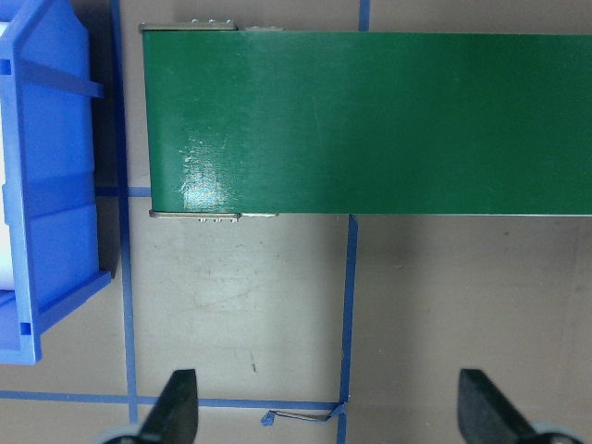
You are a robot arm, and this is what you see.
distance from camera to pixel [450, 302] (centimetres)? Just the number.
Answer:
46.2
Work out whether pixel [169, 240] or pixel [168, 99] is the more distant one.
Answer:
pixel [169, 240]
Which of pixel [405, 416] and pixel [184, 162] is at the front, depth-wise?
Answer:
pixel [184, 162]
